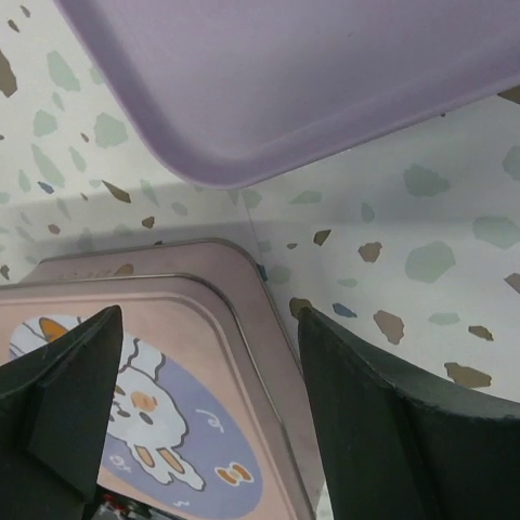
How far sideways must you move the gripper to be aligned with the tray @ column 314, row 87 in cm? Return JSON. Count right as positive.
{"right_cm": 3.5}
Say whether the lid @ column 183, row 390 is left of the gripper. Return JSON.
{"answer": true}
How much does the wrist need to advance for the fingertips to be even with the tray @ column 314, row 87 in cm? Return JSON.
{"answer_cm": 5.6}
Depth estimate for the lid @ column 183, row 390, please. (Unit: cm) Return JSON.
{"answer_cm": 19.2}
